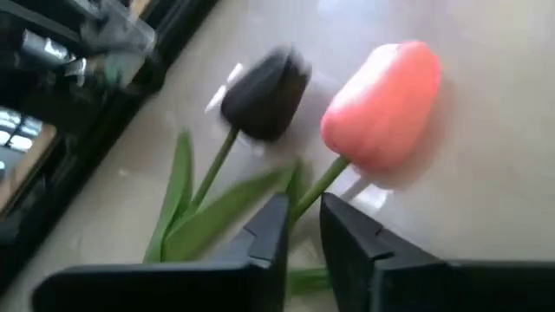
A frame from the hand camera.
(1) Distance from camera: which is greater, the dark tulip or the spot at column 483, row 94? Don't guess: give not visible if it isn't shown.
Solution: The dark tulip.
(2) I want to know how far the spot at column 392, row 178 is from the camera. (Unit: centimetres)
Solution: 9.9 centimetres.
